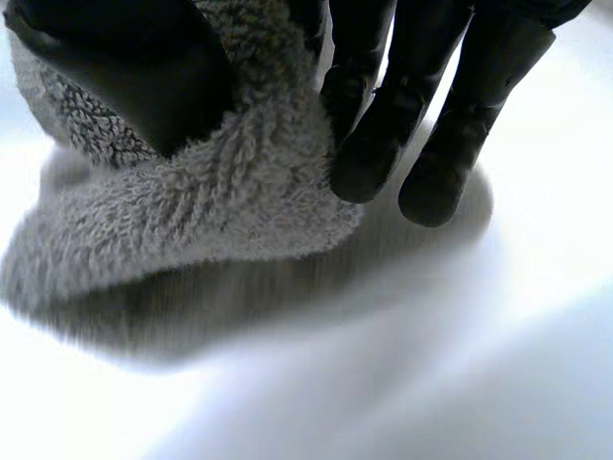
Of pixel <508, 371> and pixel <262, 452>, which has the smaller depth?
The closer one is pixel <262, 452>.
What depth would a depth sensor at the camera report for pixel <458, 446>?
I'd say 20.8 centimetres.
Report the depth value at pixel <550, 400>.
About 22.3 centimetres.
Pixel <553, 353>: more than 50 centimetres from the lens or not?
Nope.
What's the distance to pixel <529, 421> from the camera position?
About 21.7 centimetres.
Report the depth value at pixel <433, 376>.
Somewhere near 22.5 centimetres.
